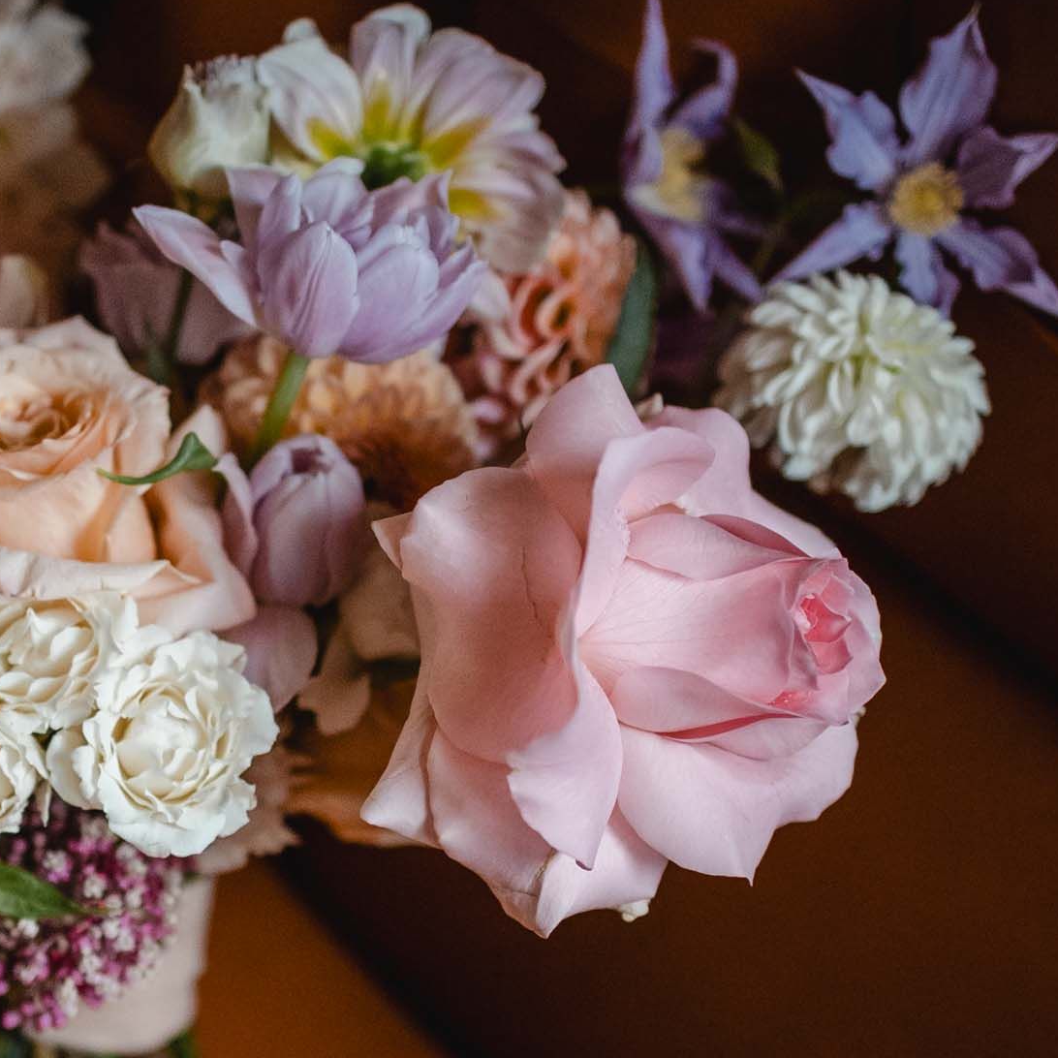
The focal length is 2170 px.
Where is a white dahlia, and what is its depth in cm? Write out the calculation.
Position in the image: (856, 388)
Edge pixels: (738, 337), (978, 442)
Span in pixels = sqrt((978 - 738)^2 + (442 - 337)^2) = 262 px
Physical span: about 5.3 cm
Distance = focal length * physical span / span in pixels = 2170 * 5.3 / 262 = 43.9 cm
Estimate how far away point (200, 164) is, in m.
0.420
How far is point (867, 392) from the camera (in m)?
0.435
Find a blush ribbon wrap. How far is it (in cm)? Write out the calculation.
Position in the image: (150, 995)
Edge pixels: (94, 1056), (213, 884)
Span in pixels = sqrt((213 - 94)^2 + (1056 - 884)^2) = 209 px
Physical span: about 5.0 cm
Distance = focal length * physical span / span in pixels = 2170 * 5.0 / 209 = 51.9 cm
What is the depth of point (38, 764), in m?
0.382
